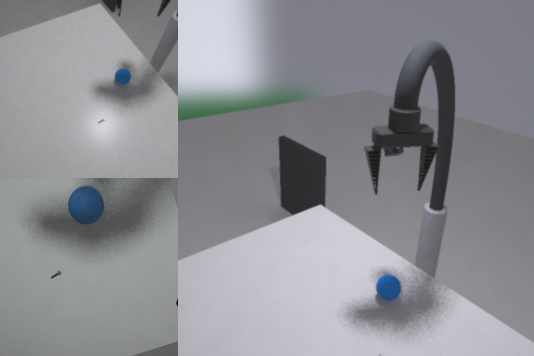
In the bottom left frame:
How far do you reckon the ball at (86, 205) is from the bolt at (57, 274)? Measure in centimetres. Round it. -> Approximately 21 cm
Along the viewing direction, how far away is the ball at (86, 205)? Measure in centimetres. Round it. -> Approximately 30 cm
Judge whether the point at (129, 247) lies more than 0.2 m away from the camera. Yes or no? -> Yes
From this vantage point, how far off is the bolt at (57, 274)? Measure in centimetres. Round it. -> Approximately 46 cm
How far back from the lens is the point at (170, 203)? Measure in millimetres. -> Approximately 358 mm
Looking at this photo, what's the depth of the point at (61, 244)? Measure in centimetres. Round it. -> Approximately 42 cm
